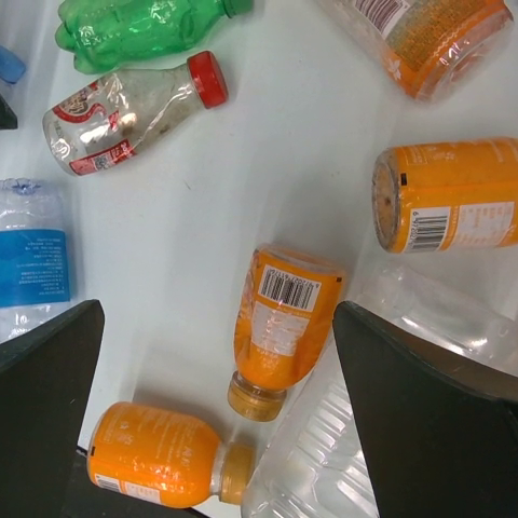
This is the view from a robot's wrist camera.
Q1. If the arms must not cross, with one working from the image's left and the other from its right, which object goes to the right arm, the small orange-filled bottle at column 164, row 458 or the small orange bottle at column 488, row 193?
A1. the small orange bottle

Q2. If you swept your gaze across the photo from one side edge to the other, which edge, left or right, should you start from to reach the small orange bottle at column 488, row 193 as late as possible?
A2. left

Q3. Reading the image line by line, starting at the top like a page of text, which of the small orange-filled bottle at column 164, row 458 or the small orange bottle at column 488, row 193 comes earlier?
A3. the small orange bottle

